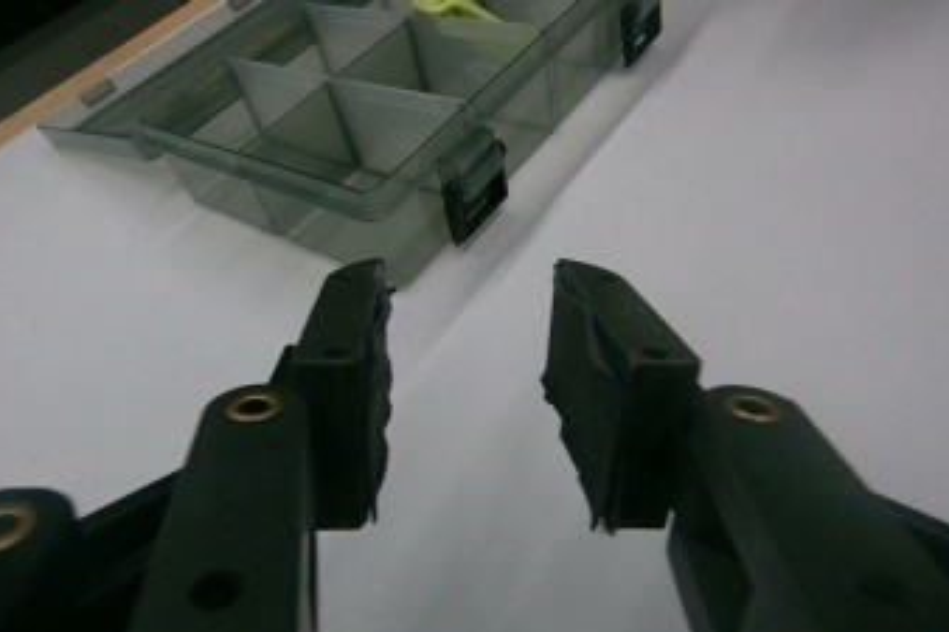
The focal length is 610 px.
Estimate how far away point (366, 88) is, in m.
0.213
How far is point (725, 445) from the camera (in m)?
0.068
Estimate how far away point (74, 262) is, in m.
0.260
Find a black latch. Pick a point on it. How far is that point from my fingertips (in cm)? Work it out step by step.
Where the fingertips would meet: pixel (484, 372), depth: about 11.2 cm
Black latch: pixel (473, 175), depth: about 18.8 cm
Forward = object depth - fingertip depth = 18.8 - 11.2 = 7.6 cm
Right of the fingertips: about 0.4 cm
Down from the fingertips: about -5.6 cm
Distance = sqrt(forward^2 + right^2 + down^2) = sqrt(7.6^2 + 0.4^2 + (-5.6)^2) = 9.4 cm
